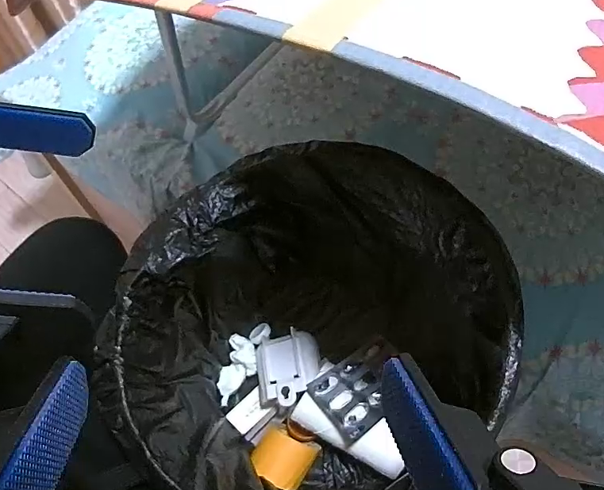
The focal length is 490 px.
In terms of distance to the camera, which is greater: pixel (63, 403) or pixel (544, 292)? Pixel (544, 292).
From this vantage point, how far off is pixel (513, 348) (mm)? 232 mm.
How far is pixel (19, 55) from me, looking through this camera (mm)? 1225 mm.
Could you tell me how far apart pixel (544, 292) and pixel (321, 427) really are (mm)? 228 mm.
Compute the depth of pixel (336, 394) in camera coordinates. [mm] 368 mm.
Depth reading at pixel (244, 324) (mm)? 419 mm.
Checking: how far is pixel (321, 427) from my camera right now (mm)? 361 mm.
